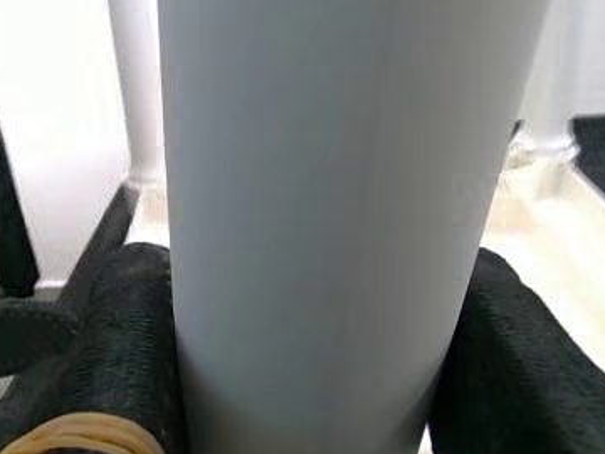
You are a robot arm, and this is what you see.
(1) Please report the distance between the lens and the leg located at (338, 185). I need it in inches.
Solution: 2.3 in
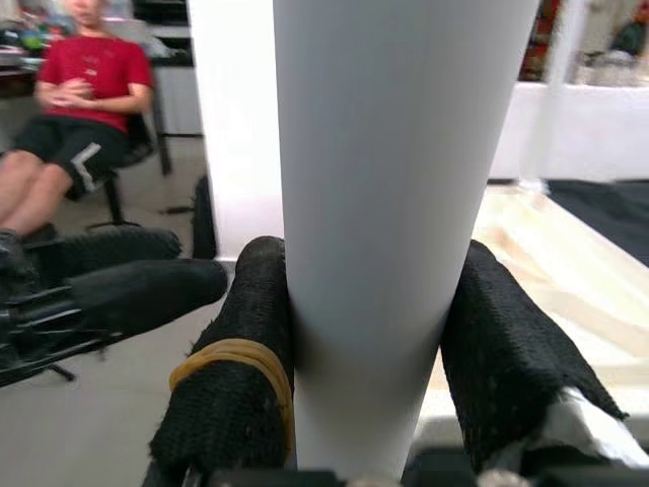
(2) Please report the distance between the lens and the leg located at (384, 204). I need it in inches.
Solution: 2.3 in
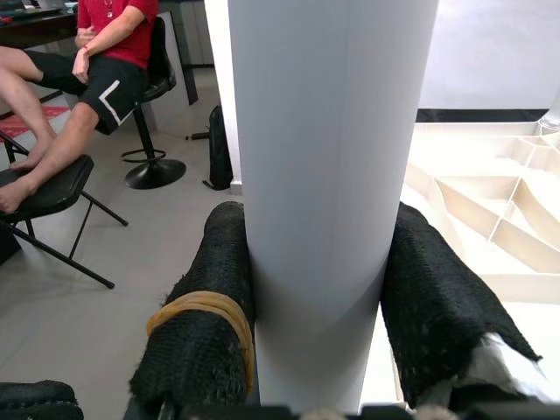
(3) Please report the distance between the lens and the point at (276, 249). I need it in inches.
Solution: 2.6 in
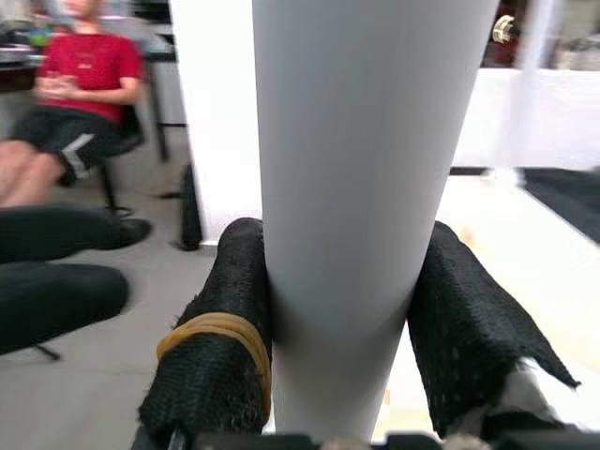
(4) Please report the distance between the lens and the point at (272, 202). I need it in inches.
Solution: 2.6 in
